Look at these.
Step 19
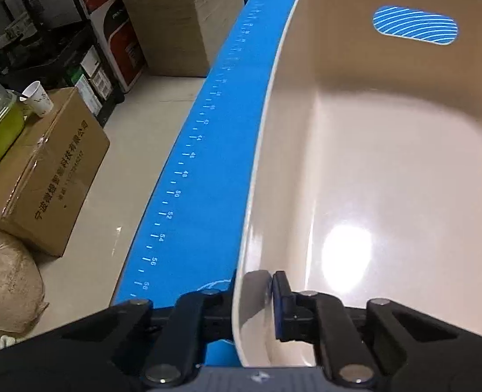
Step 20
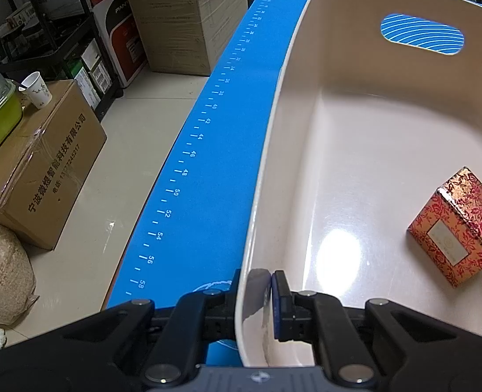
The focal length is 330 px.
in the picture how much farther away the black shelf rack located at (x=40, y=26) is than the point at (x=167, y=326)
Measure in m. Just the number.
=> 0.656
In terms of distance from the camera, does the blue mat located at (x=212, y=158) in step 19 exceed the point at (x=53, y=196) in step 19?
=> no
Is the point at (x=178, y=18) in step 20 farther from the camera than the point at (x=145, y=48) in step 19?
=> no
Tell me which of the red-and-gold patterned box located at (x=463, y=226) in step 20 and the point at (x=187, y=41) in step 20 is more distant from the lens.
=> point at (x=187, y=41) in step 20
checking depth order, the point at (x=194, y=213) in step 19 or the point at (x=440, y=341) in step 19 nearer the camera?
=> point at (x=440, y=341) in step 19
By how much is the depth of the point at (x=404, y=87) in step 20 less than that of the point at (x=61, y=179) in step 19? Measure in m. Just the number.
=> 0.486
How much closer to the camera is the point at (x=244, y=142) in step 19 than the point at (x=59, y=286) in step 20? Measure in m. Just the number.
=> 0.437
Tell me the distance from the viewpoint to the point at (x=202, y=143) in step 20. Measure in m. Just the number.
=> 0.297
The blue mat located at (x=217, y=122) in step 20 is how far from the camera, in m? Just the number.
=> 0.309
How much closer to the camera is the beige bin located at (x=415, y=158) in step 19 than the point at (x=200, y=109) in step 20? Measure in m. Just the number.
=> 0.063
